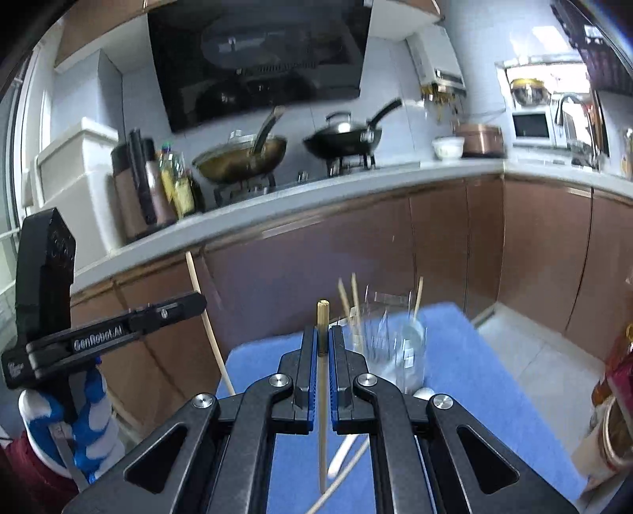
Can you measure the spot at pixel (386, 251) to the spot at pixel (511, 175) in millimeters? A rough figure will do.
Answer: It comes to 722 mm.
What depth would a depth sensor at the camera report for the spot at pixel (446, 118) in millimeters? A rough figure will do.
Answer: Maybe 1231 mm.
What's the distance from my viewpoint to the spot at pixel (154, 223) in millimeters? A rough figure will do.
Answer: It's about 468 mm away.
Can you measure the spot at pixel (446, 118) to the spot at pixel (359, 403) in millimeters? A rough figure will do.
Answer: About 1754 mm, straight-line.
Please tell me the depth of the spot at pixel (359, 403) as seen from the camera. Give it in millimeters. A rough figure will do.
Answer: Looks like 67 mm.
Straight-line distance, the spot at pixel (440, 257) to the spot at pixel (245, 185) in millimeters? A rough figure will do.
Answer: Roughly 708 mm.
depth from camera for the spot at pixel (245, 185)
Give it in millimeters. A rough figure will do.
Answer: The spot at pixel (245, 185) sits about 760 mm away.
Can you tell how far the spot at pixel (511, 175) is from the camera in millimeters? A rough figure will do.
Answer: Looks like 753 mm.
